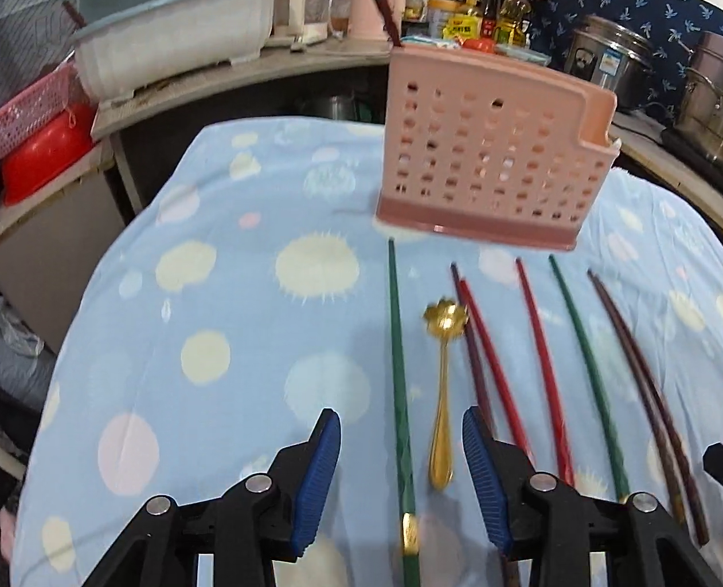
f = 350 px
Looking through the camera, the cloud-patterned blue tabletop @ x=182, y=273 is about 25.1cm away.
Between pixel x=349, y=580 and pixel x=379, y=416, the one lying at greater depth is pixel x=379, y=416.
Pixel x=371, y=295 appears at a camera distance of 24.0cm.
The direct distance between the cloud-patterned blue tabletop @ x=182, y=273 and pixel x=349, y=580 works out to 23.7cm.
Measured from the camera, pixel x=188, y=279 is 24.7cm away.
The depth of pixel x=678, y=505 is 12.3cm.
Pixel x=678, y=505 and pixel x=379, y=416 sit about 20.9cm from each other.
